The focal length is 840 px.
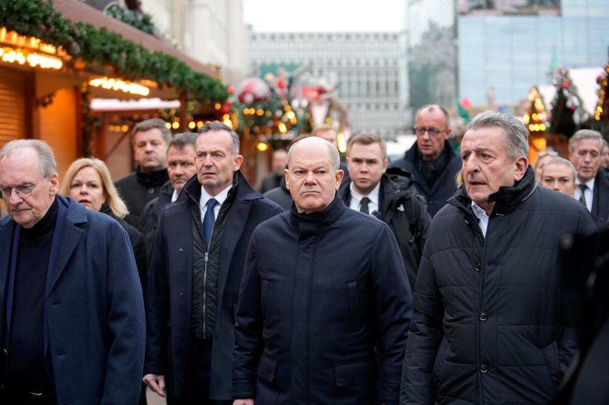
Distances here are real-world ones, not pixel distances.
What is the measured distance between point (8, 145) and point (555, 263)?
268 cm

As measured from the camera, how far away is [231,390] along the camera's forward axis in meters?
5.04

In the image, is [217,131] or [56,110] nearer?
[217,131]

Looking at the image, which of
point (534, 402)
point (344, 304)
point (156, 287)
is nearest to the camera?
point (534, 402)

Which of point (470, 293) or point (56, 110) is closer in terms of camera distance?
point (470, 293)

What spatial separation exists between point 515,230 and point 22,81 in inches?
326

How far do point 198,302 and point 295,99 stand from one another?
21.1 metres

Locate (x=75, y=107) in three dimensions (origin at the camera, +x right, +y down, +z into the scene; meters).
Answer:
(-3.36, -1.40, 12.30)

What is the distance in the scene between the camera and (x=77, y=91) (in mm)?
12203

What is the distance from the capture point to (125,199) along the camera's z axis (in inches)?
308

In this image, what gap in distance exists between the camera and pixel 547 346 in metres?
3.49

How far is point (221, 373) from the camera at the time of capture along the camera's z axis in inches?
198

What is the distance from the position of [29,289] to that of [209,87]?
26.9 ft

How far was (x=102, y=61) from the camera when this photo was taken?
335 inches

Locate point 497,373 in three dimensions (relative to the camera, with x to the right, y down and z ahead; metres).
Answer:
(0.81, 0.72, 3.50)

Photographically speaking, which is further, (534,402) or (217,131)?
(217,131)

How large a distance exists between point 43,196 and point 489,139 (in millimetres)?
2161

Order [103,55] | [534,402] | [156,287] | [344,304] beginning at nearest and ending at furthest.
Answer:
1. [534,402]
2. [344,304]
3. [156,287]
4. [103,55]

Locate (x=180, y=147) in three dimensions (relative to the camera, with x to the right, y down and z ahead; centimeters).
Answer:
(-102, -45, 688)

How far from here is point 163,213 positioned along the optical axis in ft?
18.1

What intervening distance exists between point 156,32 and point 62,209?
7.80 metres

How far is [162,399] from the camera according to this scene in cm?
853

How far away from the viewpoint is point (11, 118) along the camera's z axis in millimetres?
10102
